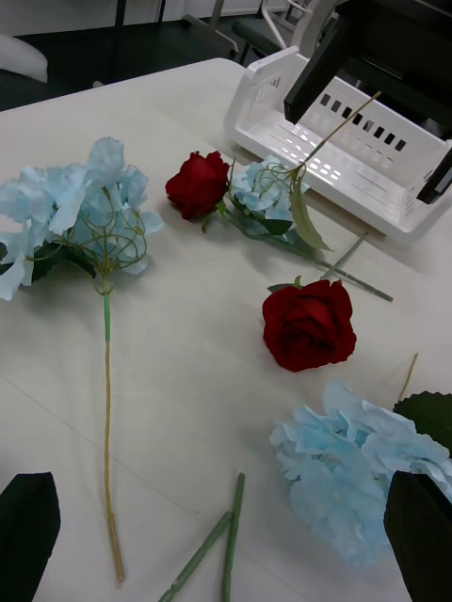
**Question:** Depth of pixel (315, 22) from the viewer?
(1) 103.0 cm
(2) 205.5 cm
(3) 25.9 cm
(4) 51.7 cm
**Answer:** 2

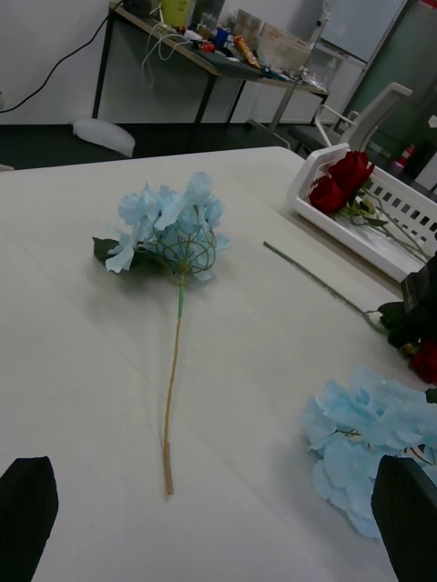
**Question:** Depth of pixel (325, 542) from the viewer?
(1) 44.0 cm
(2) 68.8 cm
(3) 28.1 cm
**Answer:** 3

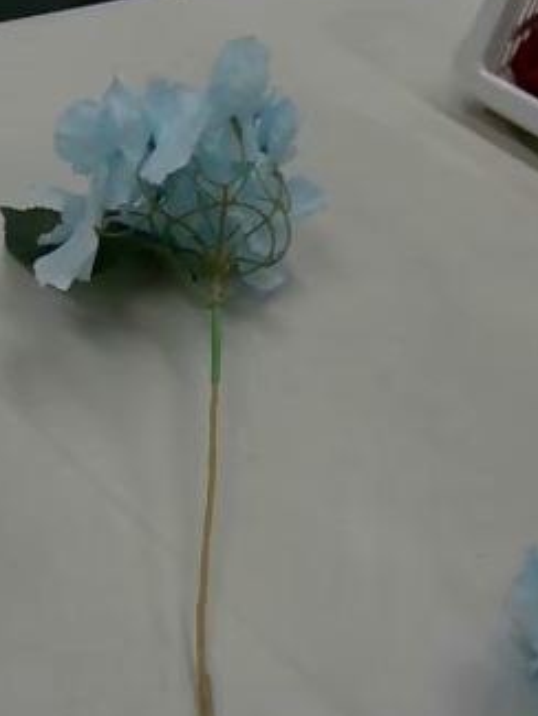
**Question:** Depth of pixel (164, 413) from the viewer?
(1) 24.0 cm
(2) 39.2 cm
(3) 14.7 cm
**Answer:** 2

